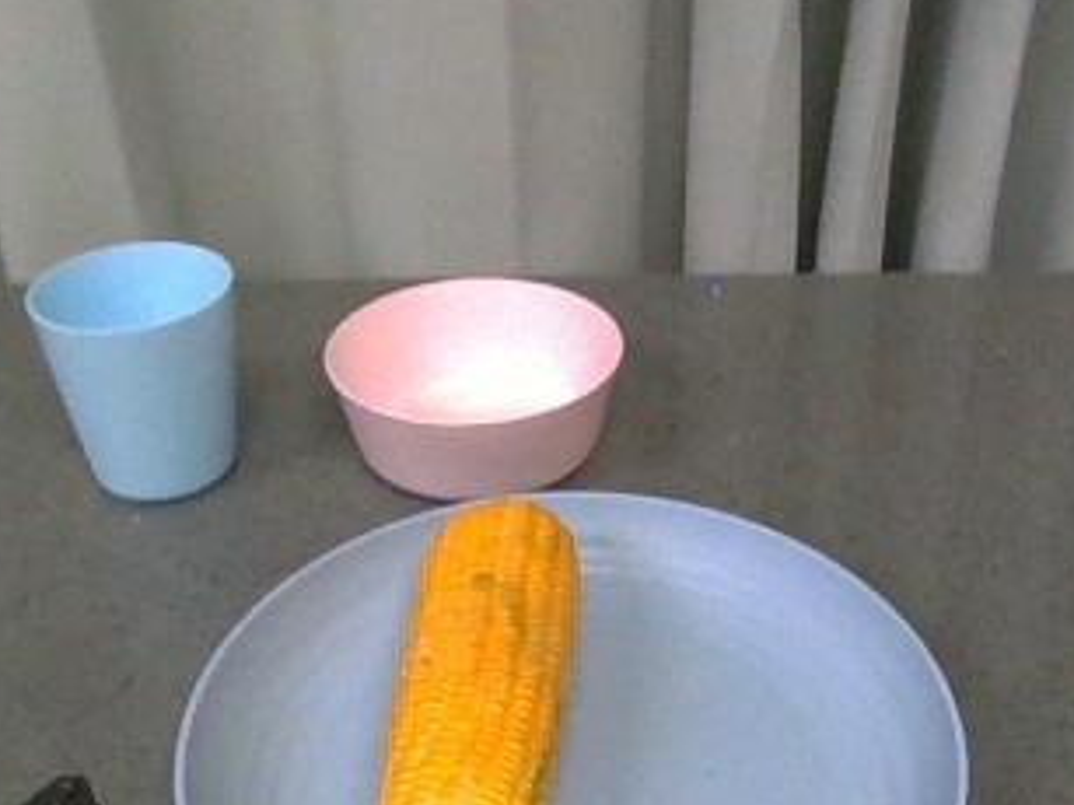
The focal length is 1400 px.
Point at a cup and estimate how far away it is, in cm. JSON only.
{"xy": [134, 288], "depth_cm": 56.5}
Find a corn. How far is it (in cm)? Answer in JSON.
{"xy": [484, 663], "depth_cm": 39.4}
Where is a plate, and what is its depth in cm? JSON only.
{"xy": [757, 796], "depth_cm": 40.8}
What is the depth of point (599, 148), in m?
0.691
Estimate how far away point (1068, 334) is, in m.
0.664
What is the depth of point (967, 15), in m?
0.637
